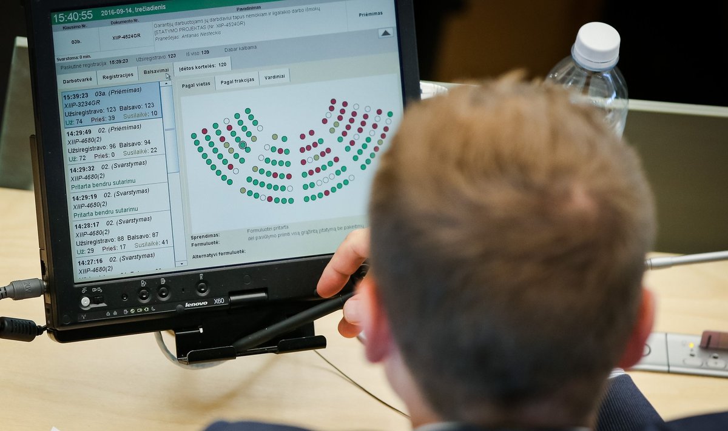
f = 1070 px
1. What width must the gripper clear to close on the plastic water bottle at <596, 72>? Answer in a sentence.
I'd say 5.3 centimeters.
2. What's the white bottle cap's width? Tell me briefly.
About 3.2 centimeters across.
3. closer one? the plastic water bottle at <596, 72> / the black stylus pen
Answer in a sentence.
That would be the black stylus pen.
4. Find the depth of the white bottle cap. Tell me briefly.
Estimated at 70.5 centimeters.
